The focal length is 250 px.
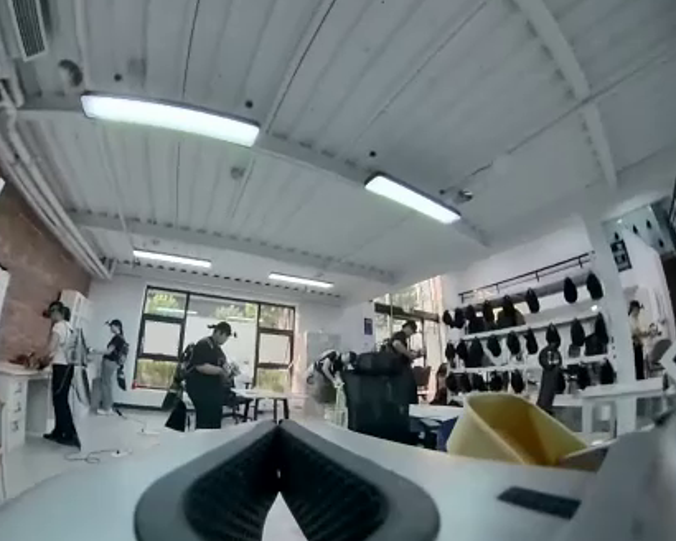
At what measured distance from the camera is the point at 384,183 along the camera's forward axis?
2.17m

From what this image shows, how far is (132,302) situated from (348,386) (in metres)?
4.59

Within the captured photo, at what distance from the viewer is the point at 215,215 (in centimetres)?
305.5

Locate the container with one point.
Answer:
(513, 431)

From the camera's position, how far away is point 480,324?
3.07 m

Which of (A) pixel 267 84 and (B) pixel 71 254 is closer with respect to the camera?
(A) pixel 267 84

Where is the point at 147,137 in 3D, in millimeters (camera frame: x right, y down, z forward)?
(-1649, -1295, 1747)

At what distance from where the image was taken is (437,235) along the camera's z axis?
151.07 inches

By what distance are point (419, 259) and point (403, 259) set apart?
0.31m

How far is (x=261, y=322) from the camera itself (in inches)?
199.03

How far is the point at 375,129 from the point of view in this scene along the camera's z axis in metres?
2.10

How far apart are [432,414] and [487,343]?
1515 mm

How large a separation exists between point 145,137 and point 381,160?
2246 millimetres

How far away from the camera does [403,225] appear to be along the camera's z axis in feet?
11.89

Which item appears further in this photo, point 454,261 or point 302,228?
point 454,261

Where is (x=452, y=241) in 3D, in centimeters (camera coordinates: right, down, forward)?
(183.3, -47.5, 400.9)

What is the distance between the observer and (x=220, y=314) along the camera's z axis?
4659 mm

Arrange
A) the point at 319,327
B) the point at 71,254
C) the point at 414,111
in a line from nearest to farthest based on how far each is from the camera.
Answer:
1. the point at 414,111
2. the point at 71,254
3. the point at 319,327
